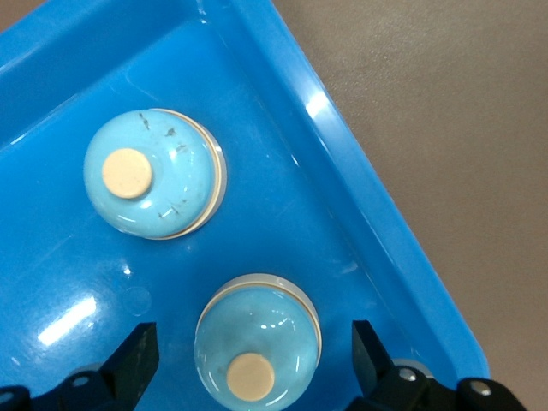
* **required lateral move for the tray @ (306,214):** Right
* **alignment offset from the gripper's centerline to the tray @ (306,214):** Right 1.1 inches, then up 2.1 inches
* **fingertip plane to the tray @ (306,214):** 0.6 inches
